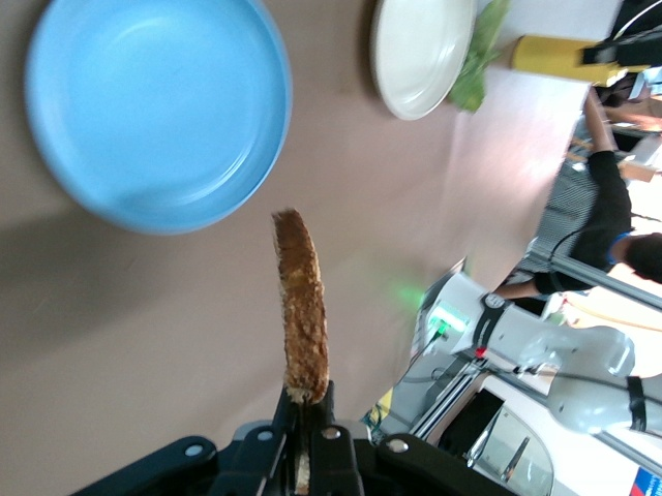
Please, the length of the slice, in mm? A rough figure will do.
~73 millimetres

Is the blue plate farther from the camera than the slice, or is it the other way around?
the blue plate

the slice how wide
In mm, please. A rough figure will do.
~15 millimetres

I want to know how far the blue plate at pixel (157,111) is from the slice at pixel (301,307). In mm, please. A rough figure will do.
~249 millimetres

